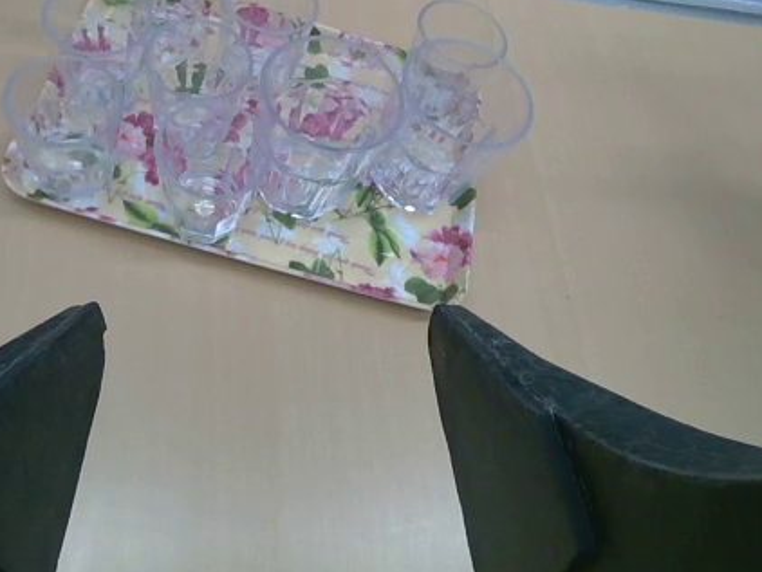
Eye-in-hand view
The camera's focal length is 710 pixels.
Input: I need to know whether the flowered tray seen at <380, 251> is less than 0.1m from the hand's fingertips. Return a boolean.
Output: false
